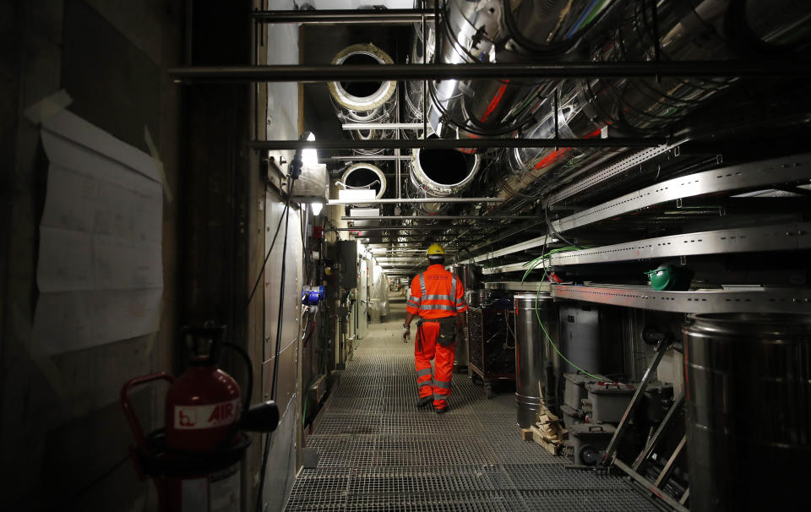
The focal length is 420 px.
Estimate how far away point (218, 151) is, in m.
2.226
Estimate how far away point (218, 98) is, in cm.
223.5
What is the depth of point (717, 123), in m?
2.050
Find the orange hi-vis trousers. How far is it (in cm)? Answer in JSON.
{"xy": [440, 364], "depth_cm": 451.7}
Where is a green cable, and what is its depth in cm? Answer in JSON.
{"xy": [541, 322], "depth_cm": 410.2}
